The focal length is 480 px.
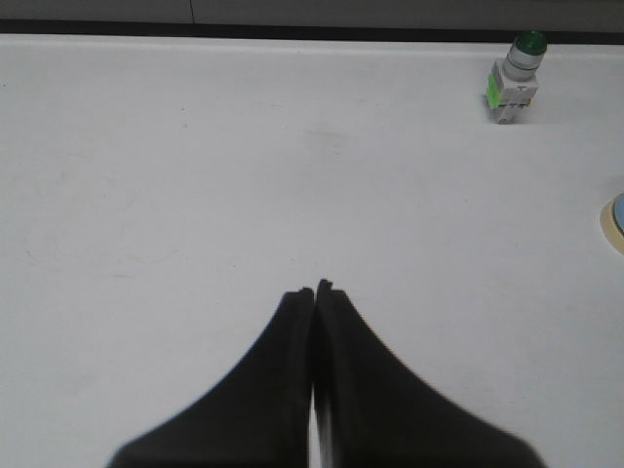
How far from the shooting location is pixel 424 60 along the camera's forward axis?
488 mm

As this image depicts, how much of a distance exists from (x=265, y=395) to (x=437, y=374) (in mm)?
277

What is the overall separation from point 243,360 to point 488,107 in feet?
1.42

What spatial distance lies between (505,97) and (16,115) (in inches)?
16.67

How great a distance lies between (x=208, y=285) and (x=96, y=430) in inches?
4.38

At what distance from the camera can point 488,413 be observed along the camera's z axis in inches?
12.25

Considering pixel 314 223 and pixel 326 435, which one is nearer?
pixel 326 435

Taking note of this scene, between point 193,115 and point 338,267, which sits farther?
point 193,115

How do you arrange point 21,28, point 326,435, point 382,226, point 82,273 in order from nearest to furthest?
point 326,435 → point 82,273 → point 382,226 → point 21,28

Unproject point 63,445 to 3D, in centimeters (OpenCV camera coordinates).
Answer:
(-14.8, 13.9, 28.7)

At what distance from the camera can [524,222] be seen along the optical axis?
15.41 inches

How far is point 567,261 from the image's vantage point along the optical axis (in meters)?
0.37

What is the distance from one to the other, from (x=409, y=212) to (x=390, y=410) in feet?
1.09

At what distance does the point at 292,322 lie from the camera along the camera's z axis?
104 mm

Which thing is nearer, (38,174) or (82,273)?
(82,273)

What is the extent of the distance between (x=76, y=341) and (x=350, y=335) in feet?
0.94

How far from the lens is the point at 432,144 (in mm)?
430

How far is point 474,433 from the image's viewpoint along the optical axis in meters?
0.06

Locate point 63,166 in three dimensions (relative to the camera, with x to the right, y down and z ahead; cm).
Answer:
(-20.3, -3.8, 39.3)

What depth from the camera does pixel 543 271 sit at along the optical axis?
1.209 feet

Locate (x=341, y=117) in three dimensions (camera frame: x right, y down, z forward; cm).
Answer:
(2.7, -8.8, 44.2)

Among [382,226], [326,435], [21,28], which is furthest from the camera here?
[21,28]

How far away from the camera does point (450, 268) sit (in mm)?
366
